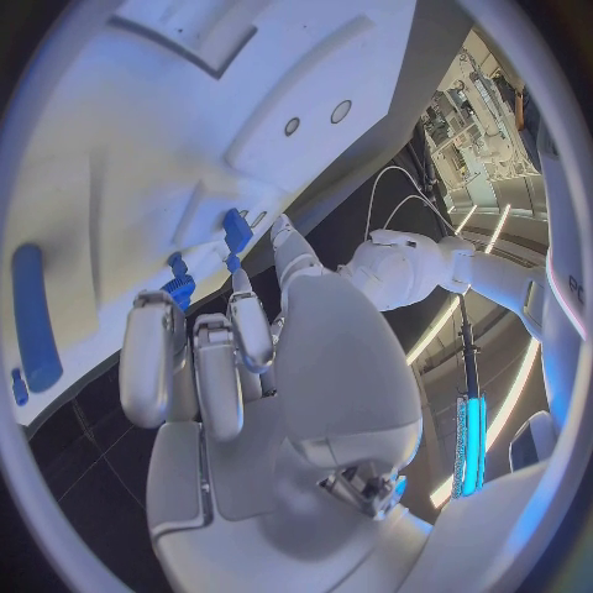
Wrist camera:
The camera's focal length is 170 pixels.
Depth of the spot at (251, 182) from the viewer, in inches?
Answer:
around 4.9 in
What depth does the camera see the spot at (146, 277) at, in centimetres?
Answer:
around 11.2 cm
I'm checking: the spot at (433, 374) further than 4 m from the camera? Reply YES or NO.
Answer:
NO
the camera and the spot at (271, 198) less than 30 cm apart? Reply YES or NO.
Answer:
YES
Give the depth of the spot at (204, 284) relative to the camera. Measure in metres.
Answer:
around 0.260 m
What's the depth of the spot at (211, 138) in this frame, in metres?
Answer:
around 0.068 m
